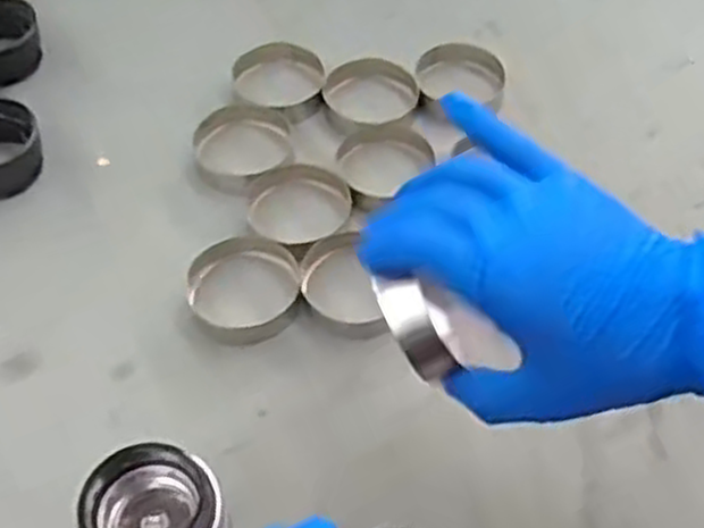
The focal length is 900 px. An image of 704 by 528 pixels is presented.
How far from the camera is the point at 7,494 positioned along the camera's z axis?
0.463 metres

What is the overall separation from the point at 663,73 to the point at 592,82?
2.22 inches

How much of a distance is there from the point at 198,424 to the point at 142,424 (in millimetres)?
28

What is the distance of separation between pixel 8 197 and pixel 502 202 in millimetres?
364

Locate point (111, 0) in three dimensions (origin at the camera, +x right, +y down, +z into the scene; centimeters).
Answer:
(-18.1, -20.0, 69.3)

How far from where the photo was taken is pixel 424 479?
1.496 ft

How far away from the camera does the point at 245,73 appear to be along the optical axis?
0.624 meters

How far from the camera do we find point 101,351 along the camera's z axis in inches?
20.03

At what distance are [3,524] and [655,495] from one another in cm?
33.0

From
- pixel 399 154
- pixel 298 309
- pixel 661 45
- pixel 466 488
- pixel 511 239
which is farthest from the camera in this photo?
pixel 661 45

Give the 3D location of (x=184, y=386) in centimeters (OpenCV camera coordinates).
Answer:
(-9.2, 6.7, 50.0)

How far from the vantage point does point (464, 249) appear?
0.348 meters

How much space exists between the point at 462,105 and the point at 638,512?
0.233 meters

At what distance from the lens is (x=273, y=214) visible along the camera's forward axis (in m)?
0.560

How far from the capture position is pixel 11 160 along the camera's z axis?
0.586 m

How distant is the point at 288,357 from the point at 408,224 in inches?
6.81

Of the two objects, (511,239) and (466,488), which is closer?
(511,239)

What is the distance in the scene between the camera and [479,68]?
64.5 centimetres

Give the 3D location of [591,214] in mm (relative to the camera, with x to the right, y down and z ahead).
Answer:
(94, -20, 350)

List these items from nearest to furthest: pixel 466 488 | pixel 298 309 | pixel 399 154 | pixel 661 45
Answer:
pixel 466 488, pixel 298 309, pixel 399 154, pixel 661 45

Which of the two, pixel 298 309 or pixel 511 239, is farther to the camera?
pixel 298 309

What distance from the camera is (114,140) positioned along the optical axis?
24.05 inches
